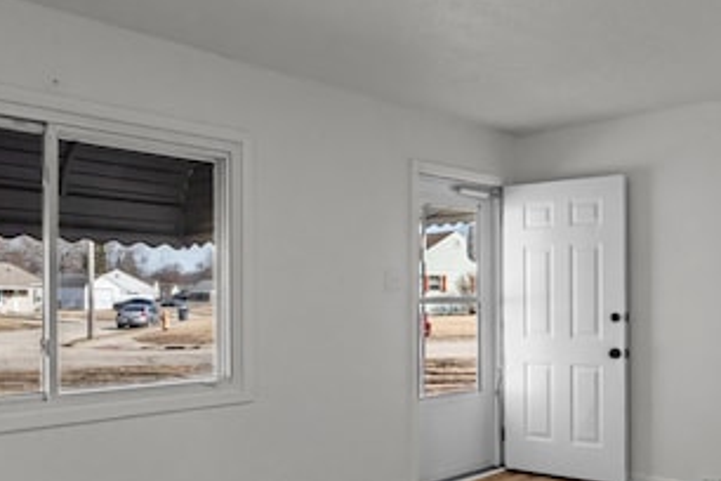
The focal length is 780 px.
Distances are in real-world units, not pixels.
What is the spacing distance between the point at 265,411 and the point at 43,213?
139cm

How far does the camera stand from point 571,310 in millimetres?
5057

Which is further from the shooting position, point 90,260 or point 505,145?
point 505,145

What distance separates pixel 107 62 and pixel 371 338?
78.1 inches

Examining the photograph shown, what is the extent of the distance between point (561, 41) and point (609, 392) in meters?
2.36

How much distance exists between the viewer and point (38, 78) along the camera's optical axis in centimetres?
346

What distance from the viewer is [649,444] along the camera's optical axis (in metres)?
4.71

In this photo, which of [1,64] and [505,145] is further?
[505,145]

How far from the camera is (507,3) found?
126 inches

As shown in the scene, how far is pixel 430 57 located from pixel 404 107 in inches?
36.4

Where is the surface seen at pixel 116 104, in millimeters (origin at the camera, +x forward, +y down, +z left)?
(3673, -581, 1041)

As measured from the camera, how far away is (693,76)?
406cm

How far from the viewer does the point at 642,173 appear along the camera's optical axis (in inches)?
192

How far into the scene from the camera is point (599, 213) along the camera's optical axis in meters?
4.93

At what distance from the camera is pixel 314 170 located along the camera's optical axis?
4370 mm

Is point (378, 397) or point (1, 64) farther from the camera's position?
point (378, 397)

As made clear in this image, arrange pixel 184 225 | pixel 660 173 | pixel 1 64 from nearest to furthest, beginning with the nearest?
1. pixel 1 64
2. pixel 184 225
3. pixel 660 173

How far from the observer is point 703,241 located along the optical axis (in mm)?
4535

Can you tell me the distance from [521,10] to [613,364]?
8.30 ft

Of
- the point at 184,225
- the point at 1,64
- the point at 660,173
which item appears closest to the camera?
the point at 1,64

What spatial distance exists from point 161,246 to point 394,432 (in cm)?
174

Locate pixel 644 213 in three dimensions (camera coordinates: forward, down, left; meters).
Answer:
(4.85, -0.18, -1.84)

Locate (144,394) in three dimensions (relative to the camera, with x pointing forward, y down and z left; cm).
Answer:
(370, 71, 96)
